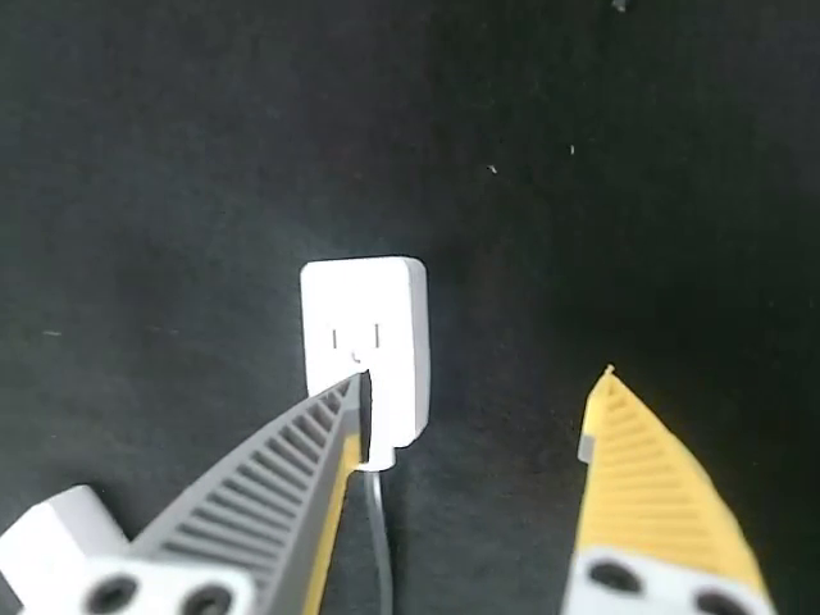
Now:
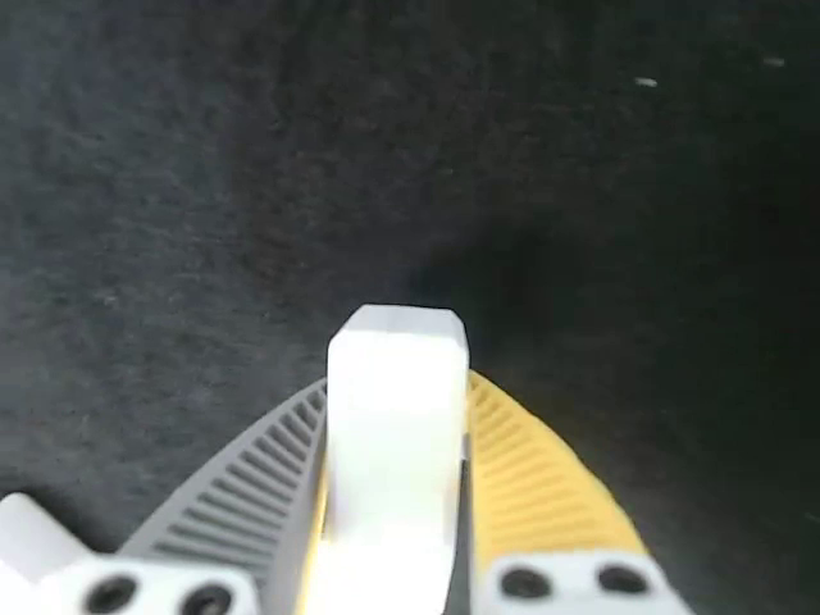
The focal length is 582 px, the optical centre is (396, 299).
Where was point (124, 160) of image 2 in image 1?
[192, 239]
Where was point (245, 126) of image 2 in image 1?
[263, 215]
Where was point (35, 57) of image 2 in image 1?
[149, 180]
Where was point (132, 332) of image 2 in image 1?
[184, 356]
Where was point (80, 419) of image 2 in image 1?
[143, 425]
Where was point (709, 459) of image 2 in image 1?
hidden
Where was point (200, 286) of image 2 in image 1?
[229, 322]
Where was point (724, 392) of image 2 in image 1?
hidden
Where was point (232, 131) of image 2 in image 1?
[256, 218]
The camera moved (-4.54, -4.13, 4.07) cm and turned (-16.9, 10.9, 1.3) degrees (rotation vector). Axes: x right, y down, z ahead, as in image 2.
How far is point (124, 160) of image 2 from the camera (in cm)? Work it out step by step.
Same point in image 1: (192, 239)
Lens distortion: small
Corrected for the turn = (192, 239) rotated by (16.9, -10.9, -1.3) degrees = (29, 46)
Parallax in y = 46 - 160 = -114 px
Pixels from centre = 46 - 299 = -253 px
Depth = (focal length * move down - pixels from centre * move ahead) / parallax = (582 * (-4.13) - (-253) * 4.07) / (-114) = (-2403.66 - (-1029.71)) / (-114) = -1373.95 / (-114) = 12.1 cm
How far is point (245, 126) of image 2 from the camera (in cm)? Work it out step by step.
Same point in image 1: (263, 215)
Lens distortion: small
Corrected for the turn = (263, 215) rotated by (16.9, -10.9, -1.3) degrees = (115, 18)
Parallax in x = 115 - 245 = -130 px
Pixels from centre = 115 - 396 = -281 px
Depth = (focal length * move right - pixels from centre * move ahead) / parallax = (582 * (-4.54) - (-281) * 4.07) / (-130) = (-2642.28 - (-1143.67)) / (-130) = -1498.61 / (-130) = 11.5 cm
